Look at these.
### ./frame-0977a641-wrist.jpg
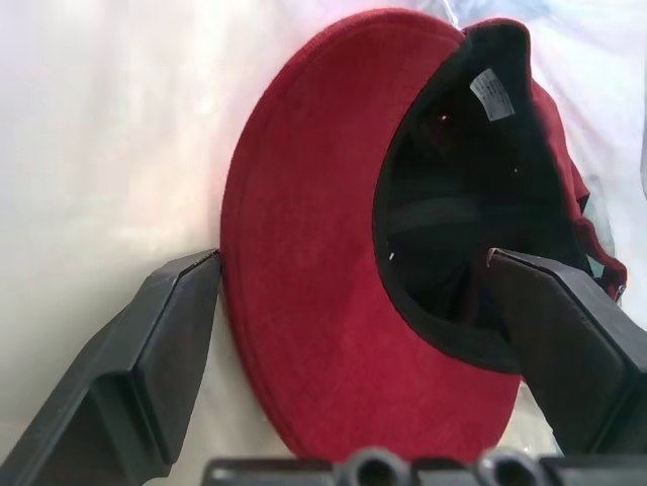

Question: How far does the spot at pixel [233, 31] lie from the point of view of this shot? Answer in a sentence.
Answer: The z-distance from the camera to the spot at pixel [233, 31] is 11.4 centimeters.

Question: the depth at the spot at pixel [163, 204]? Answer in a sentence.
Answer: The camera sees the spot at pixel [163, 204] at a depth of 10.0 centimeters.

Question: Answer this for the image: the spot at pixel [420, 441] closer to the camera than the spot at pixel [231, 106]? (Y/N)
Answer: N.

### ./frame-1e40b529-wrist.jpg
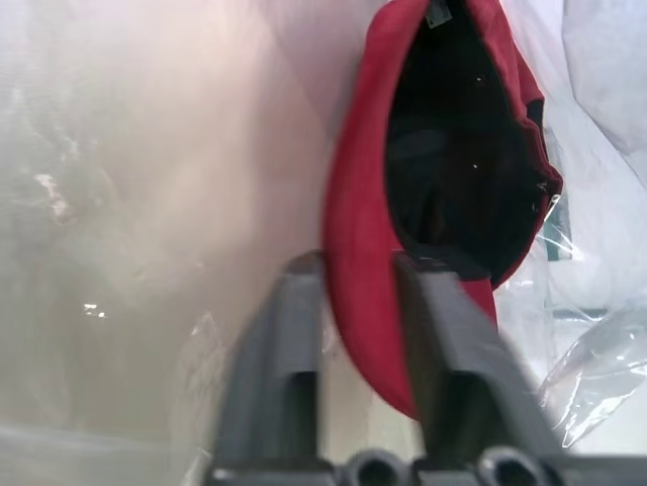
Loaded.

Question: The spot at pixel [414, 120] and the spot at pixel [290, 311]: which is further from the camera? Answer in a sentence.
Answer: In this photo, of the spot at pixel [414, 120] and the spot at pixel [290, 311], the more distant one is the spot at pixel [414, 120].

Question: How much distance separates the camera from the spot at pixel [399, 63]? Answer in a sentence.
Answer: In camera coordinates, the spot at pixel [399, 63] has a depth of 11.4 centimeters.

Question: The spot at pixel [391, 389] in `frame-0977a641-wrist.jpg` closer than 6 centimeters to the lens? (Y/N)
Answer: N.

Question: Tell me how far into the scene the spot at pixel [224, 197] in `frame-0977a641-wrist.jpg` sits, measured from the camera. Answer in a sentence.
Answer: The range from the camera to the spot at pixel [224, 197] in `frame-0977a641-wrist.jpg` is 10.4 centimeters.

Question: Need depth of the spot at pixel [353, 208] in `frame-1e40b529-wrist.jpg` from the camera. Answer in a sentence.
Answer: The range from the camera to the spot at pixel [353, 208] in `frame-1e40b529-wrist.jpg` is 10.6 centimeters.

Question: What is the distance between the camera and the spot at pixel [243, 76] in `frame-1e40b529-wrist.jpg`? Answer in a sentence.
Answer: From where the picture was taken, the spot at pixel [243, 76] in `frame-1e40b529-wrist.jpg` is about 11.8 centimeters away.

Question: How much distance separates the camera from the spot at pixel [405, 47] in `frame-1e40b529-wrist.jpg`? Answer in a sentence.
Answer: The distance from the camera to the spot at pixel [405, 47] in `frame-1e40b529-wrist.jpg` is 11.5 centimeters.

